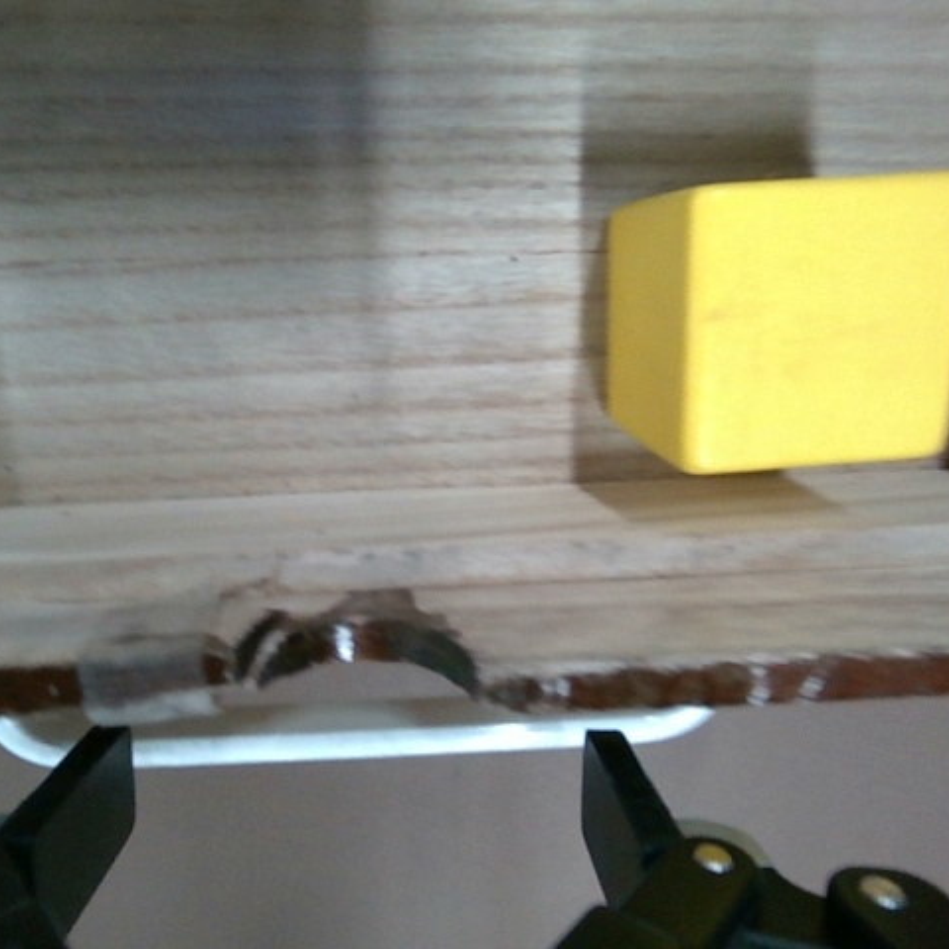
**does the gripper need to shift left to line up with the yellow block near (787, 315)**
no

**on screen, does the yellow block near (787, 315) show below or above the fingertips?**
above

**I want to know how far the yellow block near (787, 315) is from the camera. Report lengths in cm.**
13.1

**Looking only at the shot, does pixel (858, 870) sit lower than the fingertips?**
yes

